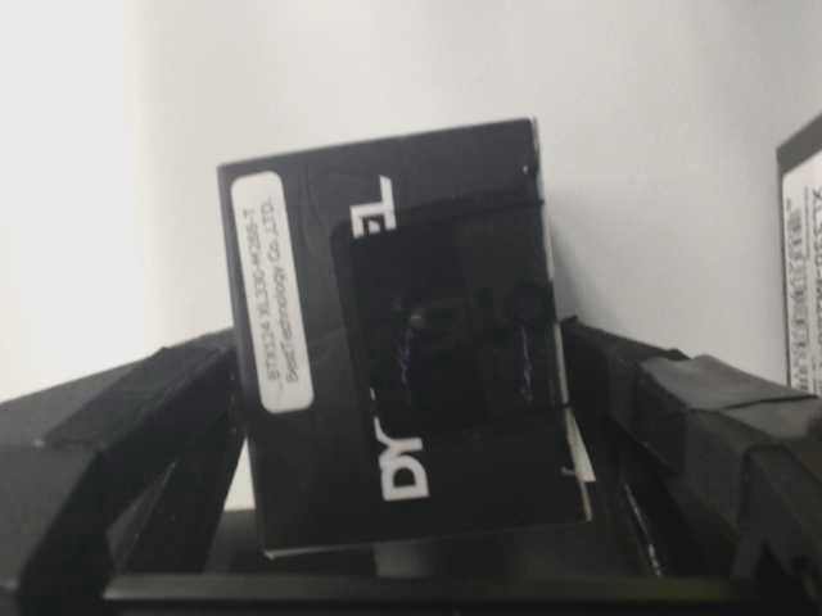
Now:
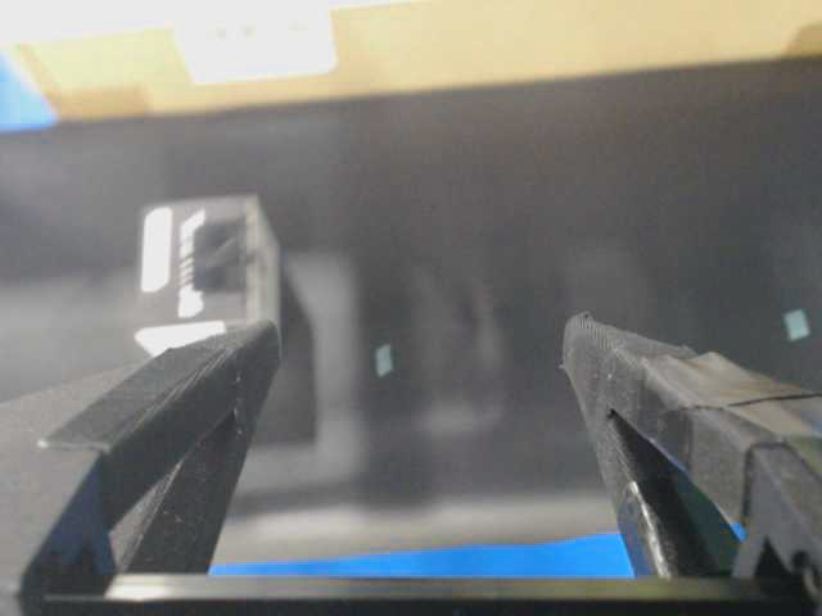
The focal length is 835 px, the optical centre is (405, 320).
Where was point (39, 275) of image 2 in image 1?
out of view
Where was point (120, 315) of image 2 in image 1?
out of view
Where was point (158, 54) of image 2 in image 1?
hidden
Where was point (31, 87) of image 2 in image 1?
out of view
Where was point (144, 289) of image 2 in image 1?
out of view
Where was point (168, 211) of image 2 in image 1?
out of view
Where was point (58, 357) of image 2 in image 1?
out of view
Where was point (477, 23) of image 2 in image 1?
hidden
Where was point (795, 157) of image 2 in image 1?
out of view
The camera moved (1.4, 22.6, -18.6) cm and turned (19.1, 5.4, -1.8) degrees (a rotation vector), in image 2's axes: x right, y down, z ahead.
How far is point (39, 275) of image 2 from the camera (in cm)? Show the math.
In image 1: out of view, so can't triangulate
Depth by eye ≈ 40.9 cm
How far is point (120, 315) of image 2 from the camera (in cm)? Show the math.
In image 1: out of view, so can't triangulate
Depth by eye ≈ 40.0 cm
